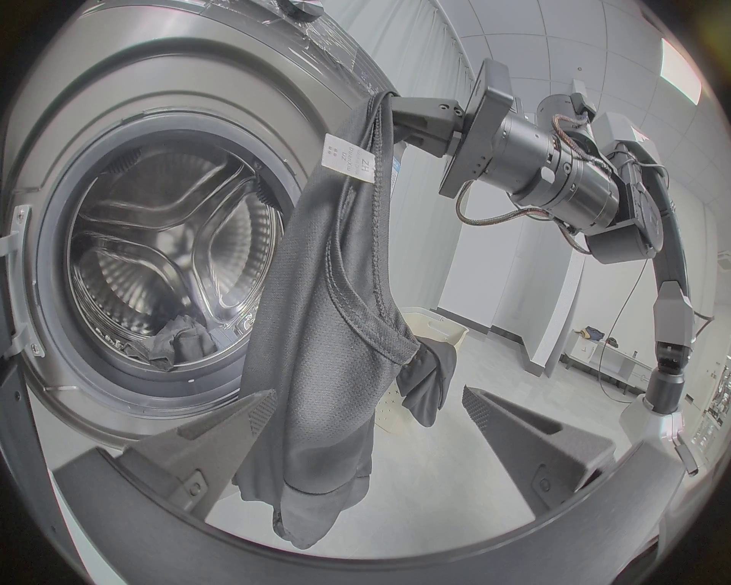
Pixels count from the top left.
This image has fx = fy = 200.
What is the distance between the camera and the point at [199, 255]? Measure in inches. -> around 13.7 in
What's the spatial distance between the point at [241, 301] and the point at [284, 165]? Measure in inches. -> around 16.8 in
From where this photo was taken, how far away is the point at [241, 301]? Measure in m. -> around 0.485 m
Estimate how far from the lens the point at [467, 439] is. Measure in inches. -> around 21.2 in
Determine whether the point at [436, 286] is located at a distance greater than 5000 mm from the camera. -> no
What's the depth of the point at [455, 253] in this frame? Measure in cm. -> around 225.0 cm
